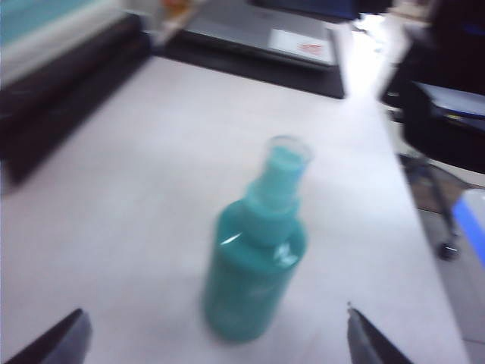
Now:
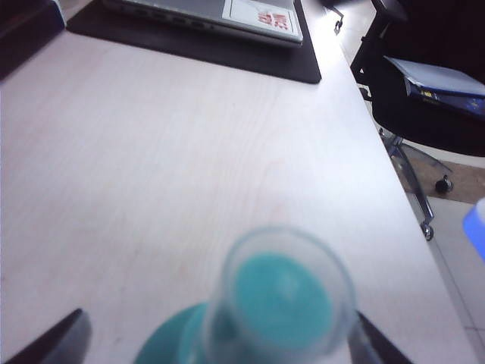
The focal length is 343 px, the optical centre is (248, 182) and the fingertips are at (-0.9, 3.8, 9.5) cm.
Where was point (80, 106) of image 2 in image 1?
[170, 106]
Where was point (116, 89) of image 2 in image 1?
[193, 97]
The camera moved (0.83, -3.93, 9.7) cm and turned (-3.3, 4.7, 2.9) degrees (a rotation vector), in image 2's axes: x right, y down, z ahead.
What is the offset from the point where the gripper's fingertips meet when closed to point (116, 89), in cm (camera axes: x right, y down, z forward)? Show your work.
In image 1: (193, 97)
Lens distortion: small
Corrected for the turn = (193, 97) rotated by (3.3, -4.7, -2.9) degrees = (158, 78)
Shift in x = 158 - 116 = 42 px
Pixels from centre = 158 - 248 = -90 px
Depth = (focal length × move right - pixels from centre × move ahead) / shift = (343 × 0.83 - (-90) × 9.7) / 42 = (284.69 - (-873)) / 42 = 1157.69 / 42 = 27.6 cm
Right of the camera = (x - centre x) × depth / focal length = (116 - 248) × 27.6 / 343 = -10.6 cm
Down from the camera = (y - centre y) × depth / focal length = (89 - 182) × 27.6 / 343 = -7.5 cm
Offset = (right, down, depth) - fingertips = (-10.6, -7.5, 27.6) - (-0.9, 3.8, 9.5) = (-9.7, -11.3, 18.1) cm
Between the fingers? no
